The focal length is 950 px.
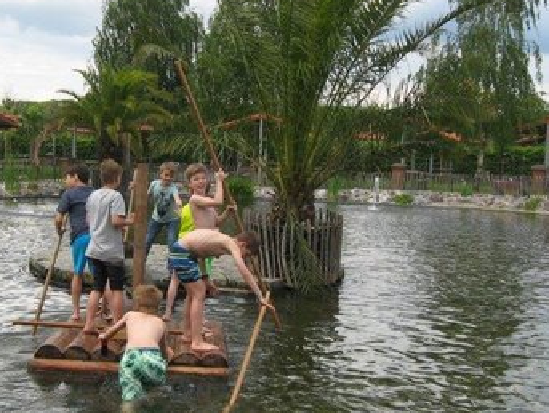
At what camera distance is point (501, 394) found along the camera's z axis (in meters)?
7.85

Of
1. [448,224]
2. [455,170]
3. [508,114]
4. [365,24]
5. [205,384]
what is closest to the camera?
[205,384]

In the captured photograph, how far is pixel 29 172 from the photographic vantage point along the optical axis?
33.2 meters

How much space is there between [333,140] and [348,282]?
7.06 ft

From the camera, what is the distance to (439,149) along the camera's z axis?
13601 mm

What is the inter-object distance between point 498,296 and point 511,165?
3434cm

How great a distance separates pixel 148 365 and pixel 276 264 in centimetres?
606

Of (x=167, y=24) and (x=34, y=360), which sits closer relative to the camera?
(x=34, y=360)

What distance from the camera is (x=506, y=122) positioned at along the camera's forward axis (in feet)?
130

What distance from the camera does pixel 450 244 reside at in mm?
20560

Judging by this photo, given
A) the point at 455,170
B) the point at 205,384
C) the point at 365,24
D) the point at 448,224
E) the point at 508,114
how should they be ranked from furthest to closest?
the point at 455,170 > the point at 508,114 > the point at 448,224 > the point at 365,24 > the point at 205,384

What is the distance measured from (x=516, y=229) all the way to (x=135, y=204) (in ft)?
59.9

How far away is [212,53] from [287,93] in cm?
242

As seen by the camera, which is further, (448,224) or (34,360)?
(448,224)

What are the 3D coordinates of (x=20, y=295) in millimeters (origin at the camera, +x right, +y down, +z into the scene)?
(-3112, 1090, 11518)

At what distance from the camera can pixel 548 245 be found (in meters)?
20.7

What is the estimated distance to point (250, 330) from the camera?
10.1 metres

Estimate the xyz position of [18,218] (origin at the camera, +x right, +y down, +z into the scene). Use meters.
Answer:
(-6.31, 0.30, 23.15)

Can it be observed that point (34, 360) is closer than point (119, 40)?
Yes

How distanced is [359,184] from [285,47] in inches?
1049

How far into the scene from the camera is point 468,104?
13203 millimetres

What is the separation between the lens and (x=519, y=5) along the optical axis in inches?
1605

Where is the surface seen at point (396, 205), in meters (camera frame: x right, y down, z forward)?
(4.46, -0.04, 35.67)
